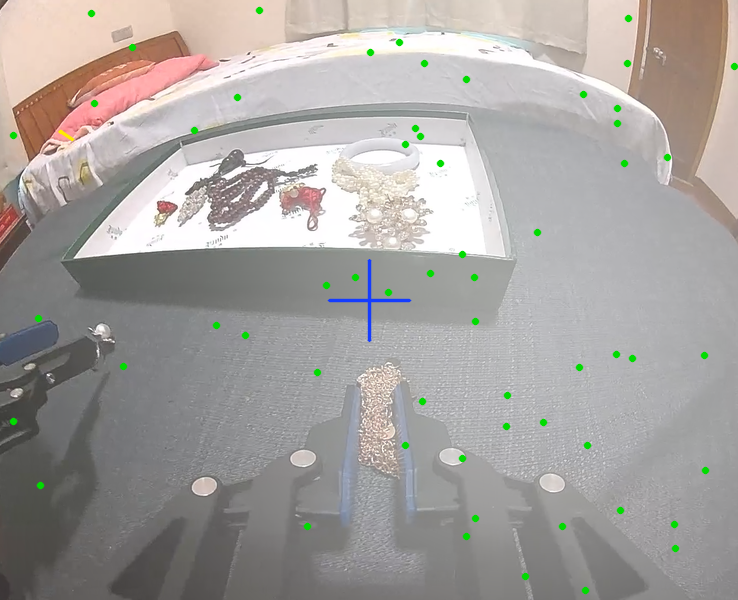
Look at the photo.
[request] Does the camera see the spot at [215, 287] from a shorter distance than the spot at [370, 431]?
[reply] No.
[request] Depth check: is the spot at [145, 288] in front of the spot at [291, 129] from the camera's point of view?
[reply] Yes.
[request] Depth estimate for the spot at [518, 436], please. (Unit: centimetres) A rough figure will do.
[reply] 11
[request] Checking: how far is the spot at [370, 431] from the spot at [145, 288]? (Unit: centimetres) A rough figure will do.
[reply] 18
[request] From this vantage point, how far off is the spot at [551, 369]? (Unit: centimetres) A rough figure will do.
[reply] 13
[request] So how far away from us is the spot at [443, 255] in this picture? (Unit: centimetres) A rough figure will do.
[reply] 13
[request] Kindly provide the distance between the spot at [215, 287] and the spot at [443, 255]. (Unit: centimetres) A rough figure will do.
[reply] 12
